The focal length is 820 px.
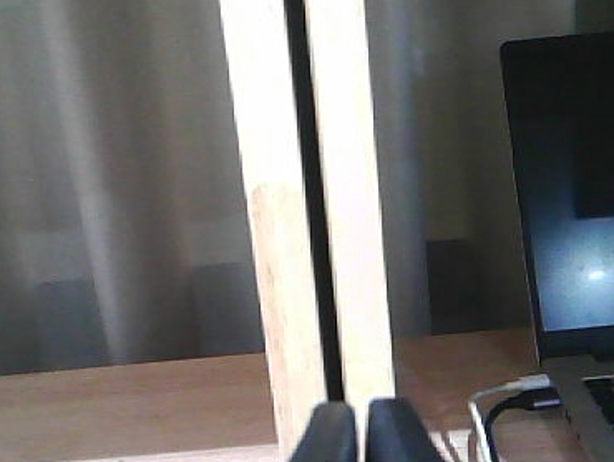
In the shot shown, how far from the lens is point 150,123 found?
2.113 ft

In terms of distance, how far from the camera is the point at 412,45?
0.607 metres

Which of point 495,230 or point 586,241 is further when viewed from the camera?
point 495,230

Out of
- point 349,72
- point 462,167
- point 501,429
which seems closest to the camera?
point 349,72

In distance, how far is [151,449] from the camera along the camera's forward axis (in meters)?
0.484

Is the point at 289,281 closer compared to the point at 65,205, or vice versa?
the point at 289,281

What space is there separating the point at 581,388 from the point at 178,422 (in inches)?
9.75

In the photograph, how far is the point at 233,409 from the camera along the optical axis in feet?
1.709

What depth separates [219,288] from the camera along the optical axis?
0.674 m

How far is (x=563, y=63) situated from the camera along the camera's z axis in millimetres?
540

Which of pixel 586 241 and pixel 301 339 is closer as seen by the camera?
pixel 301 339

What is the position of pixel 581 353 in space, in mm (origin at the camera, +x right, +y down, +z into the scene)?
(178, 79, 519)

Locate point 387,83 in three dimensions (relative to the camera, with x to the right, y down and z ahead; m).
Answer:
(0.060, -0.110, 0.614)

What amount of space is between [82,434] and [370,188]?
0.361m

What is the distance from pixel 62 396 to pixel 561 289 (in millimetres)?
341

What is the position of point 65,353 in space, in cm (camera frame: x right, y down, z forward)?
(-19.9, 10.1, 69.1)

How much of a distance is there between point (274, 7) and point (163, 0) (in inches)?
17.12

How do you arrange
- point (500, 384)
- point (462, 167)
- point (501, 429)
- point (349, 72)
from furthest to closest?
point (462, 167)
point (500, 384)
point (501, 429)
point (349, 72)

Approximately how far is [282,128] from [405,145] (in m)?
0.435

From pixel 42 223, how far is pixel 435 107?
1.071 feet

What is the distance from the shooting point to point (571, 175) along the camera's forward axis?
531 millimetres

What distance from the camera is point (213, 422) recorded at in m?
0.508

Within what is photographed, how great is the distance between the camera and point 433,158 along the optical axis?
65.0 cm
